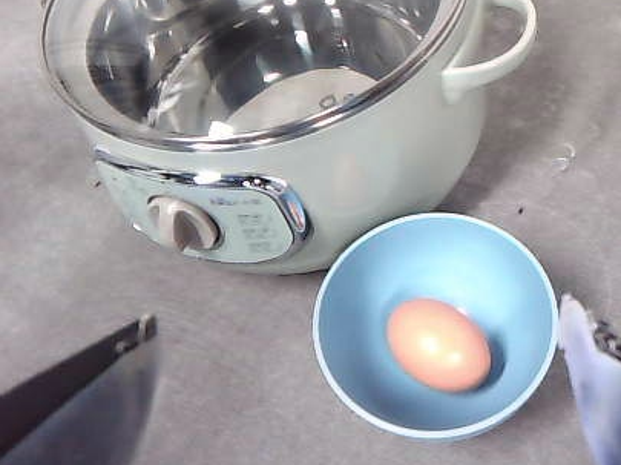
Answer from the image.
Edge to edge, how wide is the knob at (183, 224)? 3.0 cm
